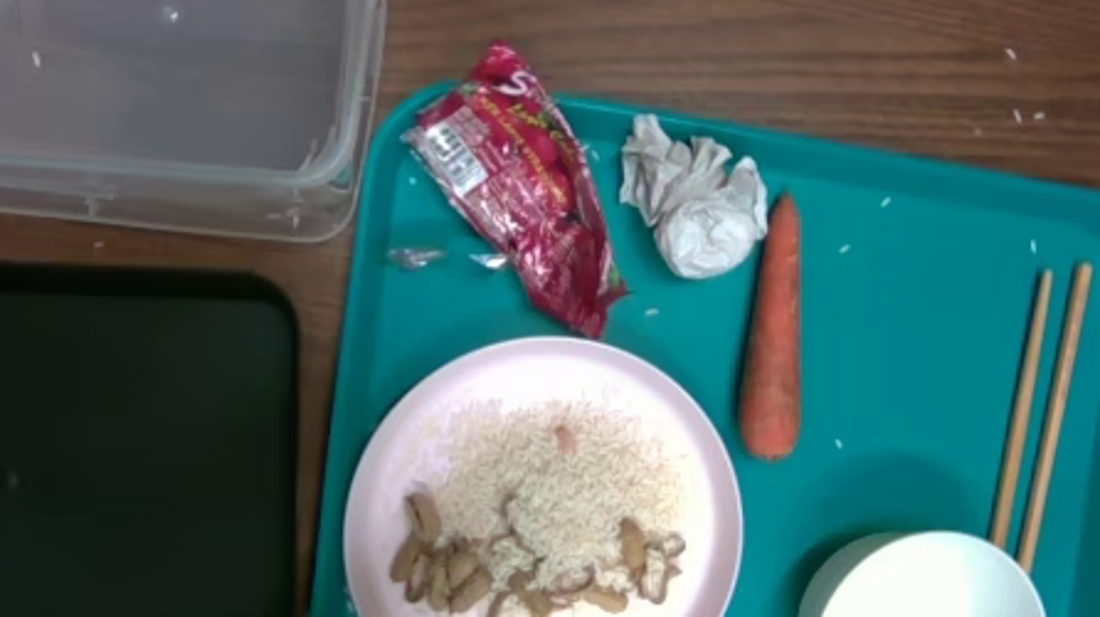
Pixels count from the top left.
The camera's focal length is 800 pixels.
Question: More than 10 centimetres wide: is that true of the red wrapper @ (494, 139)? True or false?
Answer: false

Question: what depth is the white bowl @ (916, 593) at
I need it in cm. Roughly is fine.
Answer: 40 centimetres

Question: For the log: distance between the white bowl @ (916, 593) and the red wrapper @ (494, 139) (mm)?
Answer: 300 millimetres

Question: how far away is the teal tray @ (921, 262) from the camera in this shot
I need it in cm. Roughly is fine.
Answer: 42 centimetres

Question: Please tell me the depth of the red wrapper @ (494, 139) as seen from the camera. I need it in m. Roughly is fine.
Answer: 0.37 metres

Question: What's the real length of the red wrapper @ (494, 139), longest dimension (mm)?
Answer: 118 millimetres

